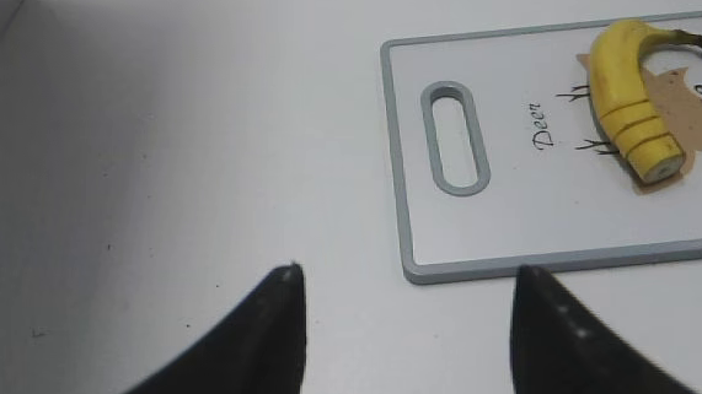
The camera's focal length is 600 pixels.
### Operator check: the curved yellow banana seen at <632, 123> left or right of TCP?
Right, as far as I can tell.

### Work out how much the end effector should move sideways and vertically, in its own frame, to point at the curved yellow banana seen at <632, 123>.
Move 156 mm to the right and 55 mm down.

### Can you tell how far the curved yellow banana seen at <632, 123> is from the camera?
Looks like 413 mm.

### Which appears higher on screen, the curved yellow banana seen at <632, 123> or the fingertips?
In the picture, the curved yellow banana seen at <632, 123> appears higher than the fingertips.

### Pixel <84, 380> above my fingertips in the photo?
No.

